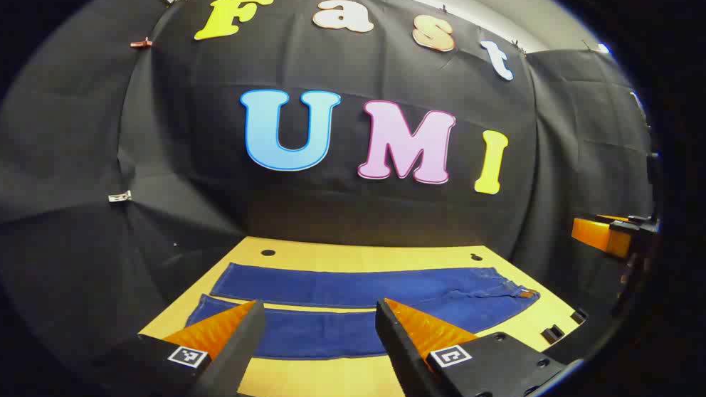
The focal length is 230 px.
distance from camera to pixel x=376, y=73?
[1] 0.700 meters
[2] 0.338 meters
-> 1
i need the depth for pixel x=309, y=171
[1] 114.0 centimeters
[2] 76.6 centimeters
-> 2
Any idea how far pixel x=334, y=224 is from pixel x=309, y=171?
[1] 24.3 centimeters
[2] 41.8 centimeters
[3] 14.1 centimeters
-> 1
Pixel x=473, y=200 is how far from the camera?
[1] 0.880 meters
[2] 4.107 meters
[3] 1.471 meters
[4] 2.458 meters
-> 1
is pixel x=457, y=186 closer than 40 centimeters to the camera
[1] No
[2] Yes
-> 1
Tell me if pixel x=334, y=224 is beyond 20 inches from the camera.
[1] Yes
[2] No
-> 1
